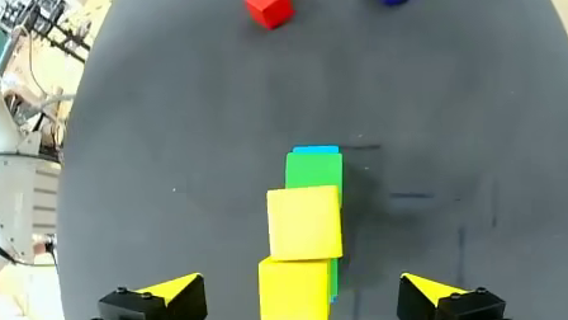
* **estimated width of the yellow cube at 304,215:** 3 cm.
* **camera range to the yellow cube at 304,215:** 11 cm.
* **direct distance the yellow cube at 304,215–the red cube at 268,3:** 19 cm.
* **depth at the red cube at 268,3:** 20 cm.
